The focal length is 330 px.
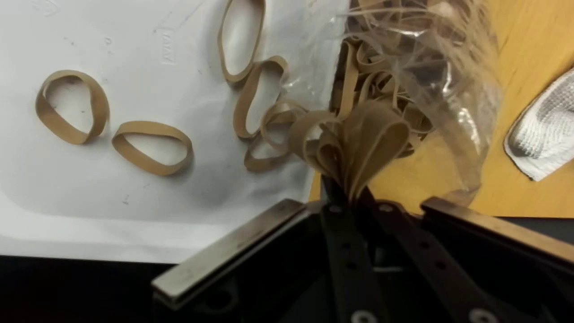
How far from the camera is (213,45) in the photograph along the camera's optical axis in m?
0.20

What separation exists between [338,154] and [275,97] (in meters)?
0.08

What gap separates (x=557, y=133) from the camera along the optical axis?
38.8 cm

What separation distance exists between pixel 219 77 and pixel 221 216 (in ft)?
0.36

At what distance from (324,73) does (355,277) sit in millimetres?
143

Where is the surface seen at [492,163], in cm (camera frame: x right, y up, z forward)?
(27.0, -0.2, 43.1)

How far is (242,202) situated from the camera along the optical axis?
254 mm

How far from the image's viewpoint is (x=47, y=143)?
0.725 ft

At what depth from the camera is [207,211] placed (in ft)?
0.85

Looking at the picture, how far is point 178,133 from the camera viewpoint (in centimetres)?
21.9

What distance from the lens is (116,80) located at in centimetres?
20.2

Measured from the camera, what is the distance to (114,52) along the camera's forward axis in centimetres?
19.4

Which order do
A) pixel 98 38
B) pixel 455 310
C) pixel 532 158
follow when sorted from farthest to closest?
pixel 532 158 → pixel 98 38 → pixel 455 310

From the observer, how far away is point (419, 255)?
92mm

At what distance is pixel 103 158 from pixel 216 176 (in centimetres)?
7.8

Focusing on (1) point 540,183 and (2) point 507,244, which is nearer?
(2) point 507,244

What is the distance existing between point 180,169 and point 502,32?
1.146 ft

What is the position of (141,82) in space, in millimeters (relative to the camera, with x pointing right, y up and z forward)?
(-90, 49, 204)

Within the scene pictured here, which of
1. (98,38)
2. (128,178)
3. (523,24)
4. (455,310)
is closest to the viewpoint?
(455,310)

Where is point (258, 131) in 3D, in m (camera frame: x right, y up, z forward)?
(-0.019, 0.021, 0.222)

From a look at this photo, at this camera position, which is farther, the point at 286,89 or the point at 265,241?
the point at 286,89

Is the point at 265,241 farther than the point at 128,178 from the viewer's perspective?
No

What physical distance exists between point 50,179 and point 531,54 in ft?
1.54
